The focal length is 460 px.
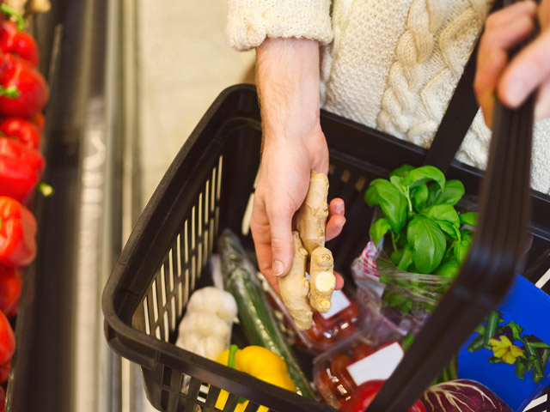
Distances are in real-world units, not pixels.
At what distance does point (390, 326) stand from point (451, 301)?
1.89ft

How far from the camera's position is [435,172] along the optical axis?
25.8 inches

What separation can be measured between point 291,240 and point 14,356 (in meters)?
0.50

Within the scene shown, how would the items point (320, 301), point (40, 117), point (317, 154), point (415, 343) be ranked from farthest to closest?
point (40, 117) → point (317, 154) → point (320, 301) → point (415, 343)

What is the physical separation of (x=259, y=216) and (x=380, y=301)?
0.30 m

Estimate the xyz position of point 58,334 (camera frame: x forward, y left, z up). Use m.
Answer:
(0.75, 0.35, -0.21)

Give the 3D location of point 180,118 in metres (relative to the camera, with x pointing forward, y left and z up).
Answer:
(1.07, 0.22, 0.20)

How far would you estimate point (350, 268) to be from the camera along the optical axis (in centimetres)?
90

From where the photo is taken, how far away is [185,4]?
1.23 metres

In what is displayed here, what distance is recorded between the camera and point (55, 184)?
0.94 m

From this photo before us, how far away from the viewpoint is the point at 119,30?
3.58 feet

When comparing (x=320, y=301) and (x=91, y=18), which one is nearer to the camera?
(x=320, y=301)

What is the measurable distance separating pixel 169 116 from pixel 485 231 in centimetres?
92

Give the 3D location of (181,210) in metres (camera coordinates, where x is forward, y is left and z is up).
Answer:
(0.62, 0.13, -0.01)

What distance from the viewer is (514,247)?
25cm

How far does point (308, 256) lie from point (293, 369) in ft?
0.87

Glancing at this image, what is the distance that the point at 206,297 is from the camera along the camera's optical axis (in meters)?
0.82

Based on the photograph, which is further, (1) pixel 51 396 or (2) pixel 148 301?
(1) pixel 51 396

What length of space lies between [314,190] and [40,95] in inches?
28.7

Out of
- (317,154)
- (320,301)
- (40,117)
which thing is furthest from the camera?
(40,117)

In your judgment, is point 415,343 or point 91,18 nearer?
point 415,343

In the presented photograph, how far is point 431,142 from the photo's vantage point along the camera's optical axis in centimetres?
73

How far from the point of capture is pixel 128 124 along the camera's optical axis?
104cm
